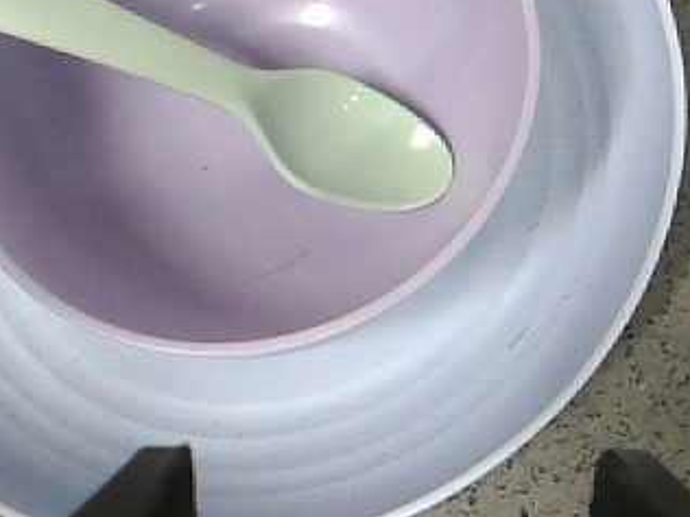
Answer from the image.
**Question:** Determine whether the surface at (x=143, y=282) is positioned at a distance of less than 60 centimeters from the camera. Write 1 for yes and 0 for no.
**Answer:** 1

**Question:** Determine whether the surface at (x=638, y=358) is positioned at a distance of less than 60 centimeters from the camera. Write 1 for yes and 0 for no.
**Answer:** 1

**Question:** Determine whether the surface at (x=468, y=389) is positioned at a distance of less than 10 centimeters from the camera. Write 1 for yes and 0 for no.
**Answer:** 0

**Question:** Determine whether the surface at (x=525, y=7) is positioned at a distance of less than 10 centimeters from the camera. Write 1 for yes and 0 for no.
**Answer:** 0

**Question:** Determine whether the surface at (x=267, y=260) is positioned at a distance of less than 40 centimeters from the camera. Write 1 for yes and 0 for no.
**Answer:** 1

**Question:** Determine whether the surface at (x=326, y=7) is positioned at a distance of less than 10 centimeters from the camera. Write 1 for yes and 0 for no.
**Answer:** 0

